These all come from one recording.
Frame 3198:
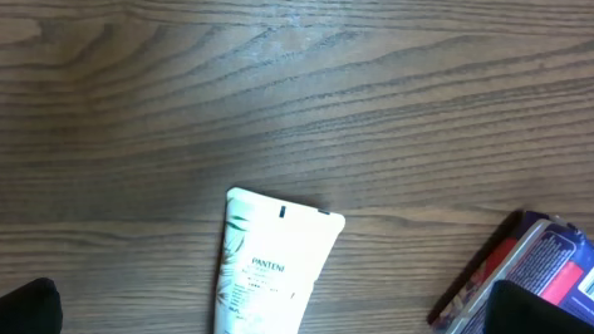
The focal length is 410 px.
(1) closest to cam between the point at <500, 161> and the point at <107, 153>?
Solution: the point at <107, 153>
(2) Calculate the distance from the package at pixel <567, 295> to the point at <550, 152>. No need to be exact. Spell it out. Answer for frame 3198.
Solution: one hundred one millimetres
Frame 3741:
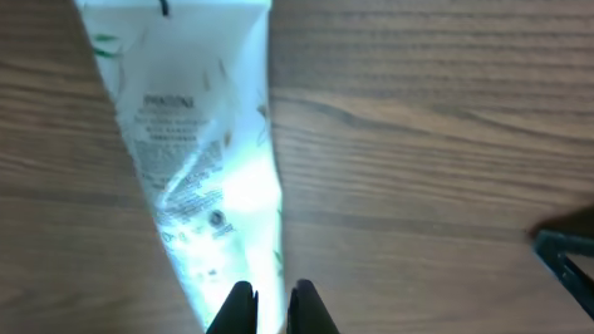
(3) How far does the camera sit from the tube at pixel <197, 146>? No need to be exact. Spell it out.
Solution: one hundred sixty millimetres
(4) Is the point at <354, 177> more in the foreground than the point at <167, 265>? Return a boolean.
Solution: true
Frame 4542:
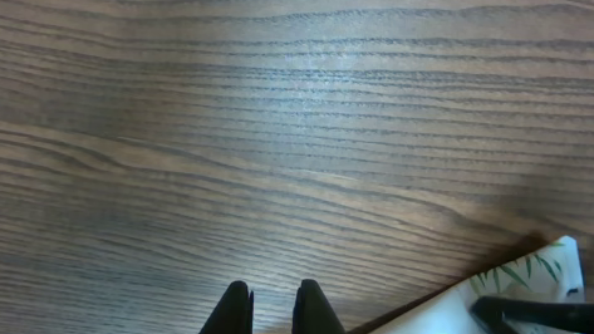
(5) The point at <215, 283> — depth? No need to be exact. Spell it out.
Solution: two hundred thirty-three millimetres
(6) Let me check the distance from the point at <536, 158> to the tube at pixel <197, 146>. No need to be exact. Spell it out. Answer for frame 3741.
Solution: one hundred seventy millimetres
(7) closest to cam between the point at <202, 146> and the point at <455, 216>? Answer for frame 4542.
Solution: the point at <202, 146>
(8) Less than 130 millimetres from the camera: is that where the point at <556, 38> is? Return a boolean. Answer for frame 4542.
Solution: false
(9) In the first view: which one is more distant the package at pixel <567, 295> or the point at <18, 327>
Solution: the package at pixel <567, 295>
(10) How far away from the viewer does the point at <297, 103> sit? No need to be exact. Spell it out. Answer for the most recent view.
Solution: two hundred twenty-one millimetres
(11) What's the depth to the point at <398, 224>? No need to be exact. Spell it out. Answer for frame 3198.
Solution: three hundred millimetres
